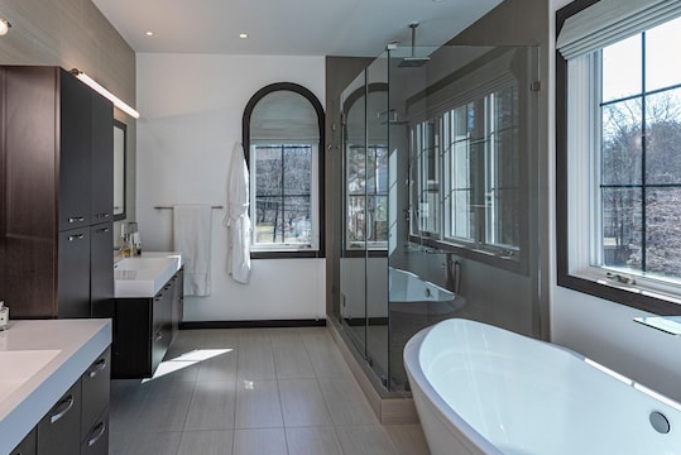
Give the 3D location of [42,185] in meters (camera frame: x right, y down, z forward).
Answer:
(-1.31, -0.19, 2.21)

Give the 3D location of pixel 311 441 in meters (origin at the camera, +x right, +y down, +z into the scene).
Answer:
(-0.16, 1.16, 2.76)

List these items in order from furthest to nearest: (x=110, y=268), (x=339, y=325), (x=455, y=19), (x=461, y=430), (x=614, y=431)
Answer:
(x=339, y=325)
(x=455, y=19)
(x=110, y=268)
(x=614, y=431)
(x=461, y=430)

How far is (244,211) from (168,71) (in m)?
1.55

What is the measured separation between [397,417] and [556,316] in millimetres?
1113

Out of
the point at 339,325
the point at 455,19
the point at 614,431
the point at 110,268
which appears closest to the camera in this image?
the point at 614,431

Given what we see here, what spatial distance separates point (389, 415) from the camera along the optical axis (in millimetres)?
2960

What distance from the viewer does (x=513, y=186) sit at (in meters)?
3.21

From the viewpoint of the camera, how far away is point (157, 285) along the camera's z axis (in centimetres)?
323

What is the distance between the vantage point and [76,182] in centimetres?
242

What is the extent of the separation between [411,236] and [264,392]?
1.45 m

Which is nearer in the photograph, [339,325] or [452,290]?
[452,290]

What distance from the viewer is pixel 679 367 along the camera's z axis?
2151 millimetres

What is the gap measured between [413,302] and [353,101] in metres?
1.76

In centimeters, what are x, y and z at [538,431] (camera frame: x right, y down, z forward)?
(90, 93, 233)

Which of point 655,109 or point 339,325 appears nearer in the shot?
point 655,109

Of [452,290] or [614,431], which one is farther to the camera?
[452,290]

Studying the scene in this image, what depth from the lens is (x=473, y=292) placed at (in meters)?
3.34

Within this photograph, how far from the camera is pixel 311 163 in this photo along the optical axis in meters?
5.19

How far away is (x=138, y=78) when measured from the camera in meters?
4.87

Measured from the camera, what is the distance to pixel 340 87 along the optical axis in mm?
5070

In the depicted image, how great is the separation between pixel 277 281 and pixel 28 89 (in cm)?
325

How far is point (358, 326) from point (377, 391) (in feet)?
3.21
